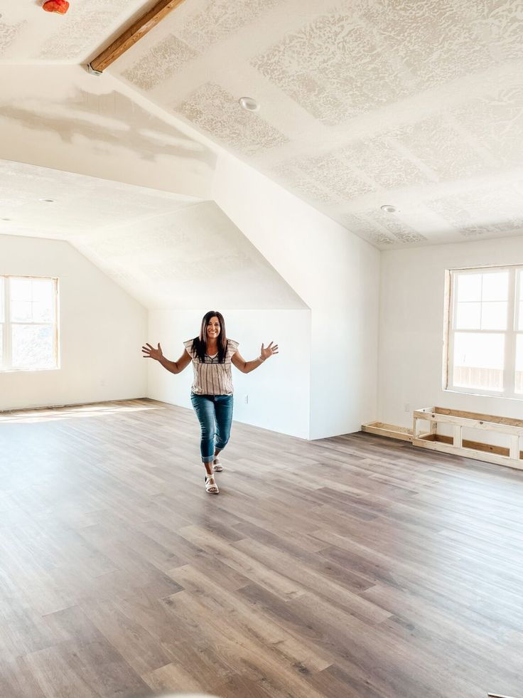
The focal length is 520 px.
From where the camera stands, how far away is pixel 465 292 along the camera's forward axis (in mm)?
6168

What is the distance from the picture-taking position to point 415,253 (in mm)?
6480

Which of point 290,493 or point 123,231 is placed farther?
point 123,231

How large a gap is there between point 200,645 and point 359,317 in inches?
195

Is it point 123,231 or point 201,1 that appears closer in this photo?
point 201,1

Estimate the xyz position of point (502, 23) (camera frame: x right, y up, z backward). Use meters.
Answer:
(1.38, 1.87, -2.96)

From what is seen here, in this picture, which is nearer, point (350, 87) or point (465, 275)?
point (350, 87)

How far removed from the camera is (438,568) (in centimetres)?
308

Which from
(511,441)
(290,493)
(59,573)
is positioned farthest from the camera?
(511,441)

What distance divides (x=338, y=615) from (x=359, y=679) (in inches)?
18.3

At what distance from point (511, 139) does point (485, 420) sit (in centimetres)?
311

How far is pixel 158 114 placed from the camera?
4.65 metres

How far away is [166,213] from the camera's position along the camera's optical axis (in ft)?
18.6

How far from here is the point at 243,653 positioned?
226 centimetres

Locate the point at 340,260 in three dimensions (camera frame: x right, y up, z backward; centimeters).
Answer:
(96, 108, -635)

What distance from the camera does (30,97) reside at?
157 inches

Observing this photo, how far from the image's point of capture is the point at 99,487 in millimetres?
4500

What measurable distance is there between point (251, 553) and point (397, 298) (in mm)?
4381

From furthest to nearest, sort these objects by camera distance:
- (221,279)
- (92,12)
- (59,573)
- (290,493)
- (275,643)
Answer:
(221,279) → (290,493) → (92,12) → (59,573) → (275,643)

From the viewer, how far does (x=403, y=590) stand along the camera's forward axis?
2824 mm

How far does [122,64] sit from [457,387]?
16.1 ft

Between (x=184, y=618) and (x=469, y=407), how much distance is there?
4.53 m

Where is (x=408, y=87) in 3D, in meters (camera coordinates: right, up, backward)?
(1.04, 1.85, -3.65)
